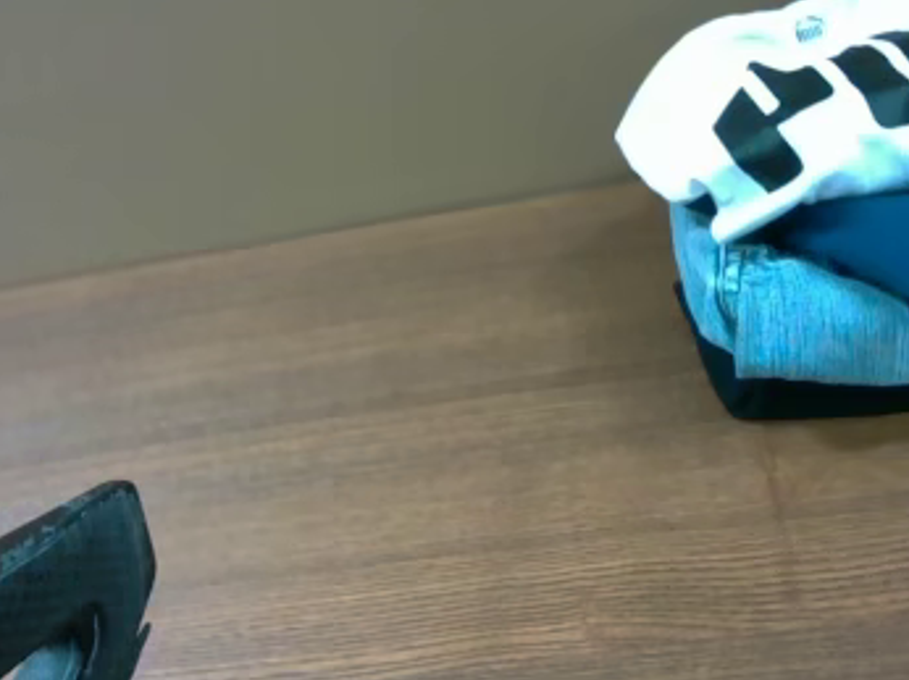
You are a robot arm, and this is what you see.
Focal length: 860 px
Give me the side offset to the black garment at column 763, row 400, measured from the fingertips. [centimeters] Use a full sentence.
The lateral move that lines the hand up with the black garment at column 763, row 400 is 7.9 centimeters to the right.

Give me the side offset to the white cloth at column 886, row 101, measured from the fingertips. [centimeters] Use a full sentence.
The lateral move that lines the hand up with the white cloth at column 886, row 101 is 12.2 centimeters to the right.

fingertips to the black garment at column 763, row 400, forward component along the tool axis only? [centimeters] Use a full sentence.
The fingertips would come level with the black garment at column 763, row 400 after a forward move of 23.2 centimeters.

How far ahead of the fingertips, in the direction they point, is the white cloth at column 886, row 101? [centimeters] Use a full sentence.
Along where the gripper points, the separation between its tips and the white cloth at column 886, row 101 is 25.8 centimeters.

